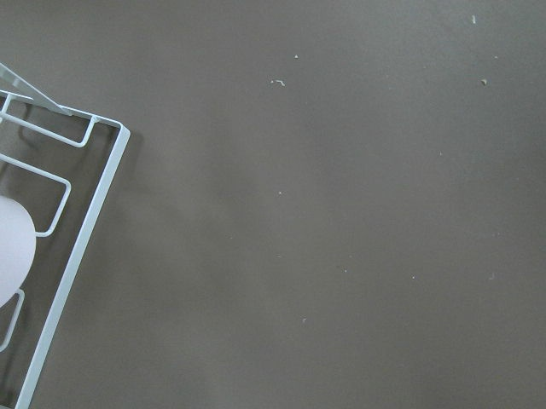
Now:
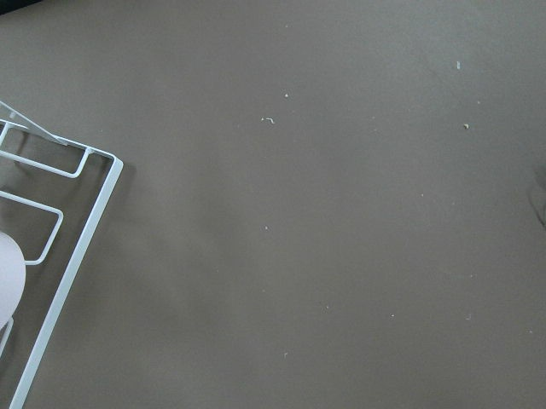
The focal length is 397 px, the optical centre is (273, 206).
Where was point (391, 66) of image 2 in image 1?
[403, 22]
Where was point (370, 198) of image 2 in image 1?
[387, 159]
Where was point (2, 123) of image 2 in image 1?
[4, 95]
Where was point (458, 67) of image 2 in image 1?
[474, 22]
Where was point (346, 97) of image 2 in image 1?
[358, 56]
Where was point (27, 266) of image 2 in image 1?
[37, 237]
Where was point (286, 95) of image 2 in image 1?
[296, 56]
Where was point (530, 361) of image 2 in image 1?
out of view
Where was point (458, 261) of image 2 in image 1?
[479, 220]
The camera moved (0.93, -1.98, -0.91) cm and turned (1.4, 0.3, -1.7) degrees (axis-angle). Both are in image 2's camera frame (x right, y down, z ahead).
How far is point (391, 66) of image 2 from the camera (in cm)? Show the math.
Match in image 1: (403, 22)
Lens distortion: small
Corrected for the turn = (403, 22) rotated by (-1.4, -0.3, 1.7) degrees = (405, 38)
Shift in y = 38 - 66 = -28 px
Pixels from centre = 38 - 206 = -168 px
Depth = (focal length * move down - pixels from centre * move ahead) / shift = (397 * (-1.98) - (-168) * (-0.91)) / (-28) = (-786.06 - 152.88) / (-28) = -938.94 / (-28) = 33.5 cm
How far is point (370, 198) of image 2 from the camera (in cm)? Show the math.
Match in image 1: (387, 159)
Lens distortion: small
Corrected for the turn = (387, 159) rotated by (-1.4, -0.3, 1.7) degrees = (386, 172)
Shift in y = 172 - 198 = -26 px
Pixels from centre = 172 - 206 = -34 px
Depth = (focal length * move down - pixels from centre * move ahead) / shift = (397 * (-1.98) - (-34) * (-0.91)) / (-26) = (-786.06 - 30.94) / (-26) = -817 / (-26) = 31.4 cm
